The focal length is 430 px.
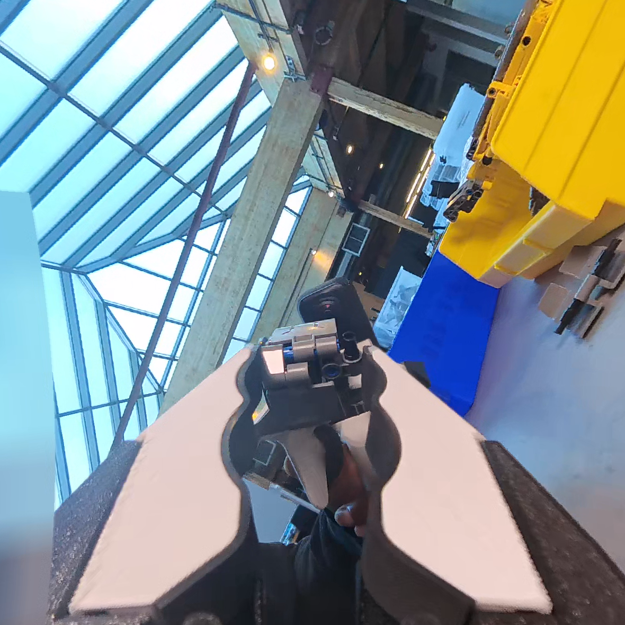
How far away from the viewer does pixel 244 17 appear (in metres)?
5.14

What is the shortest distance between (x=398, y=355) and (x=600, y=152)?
240 millimetres

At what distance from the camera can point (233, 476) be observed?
0.08 m

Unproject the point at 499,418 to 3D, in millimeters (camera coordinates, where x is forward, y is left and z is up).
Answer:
(339, -154, -89)

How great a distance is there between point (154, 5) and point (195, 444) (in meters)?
6.05

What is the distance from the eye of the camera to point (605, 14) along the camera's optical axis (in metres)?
0.29

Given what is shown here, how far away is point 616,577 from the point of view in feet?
0.19

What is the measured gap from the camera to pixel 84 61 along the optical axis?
4871 mm

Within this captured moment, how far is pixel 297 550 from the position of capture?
0.42 meters

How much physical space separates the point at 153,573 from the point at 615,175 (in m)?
0.32

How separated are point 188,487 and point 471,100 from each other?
4.66 metres

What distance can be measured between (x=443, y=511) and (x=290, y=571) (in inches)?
15.35

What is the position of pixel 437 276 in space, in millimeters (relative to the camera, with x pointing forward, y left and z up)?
(573, -164, 40)

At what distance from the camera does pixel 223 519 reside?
69 mm

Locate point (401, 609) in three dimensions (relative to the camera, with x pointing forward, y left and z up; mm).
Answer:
(65, -15, -51)

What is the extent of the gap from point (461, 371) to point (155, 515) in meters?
0.44

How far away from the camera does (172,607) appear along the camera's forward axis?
56 mm

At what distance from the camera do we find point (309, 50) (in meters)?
5.61
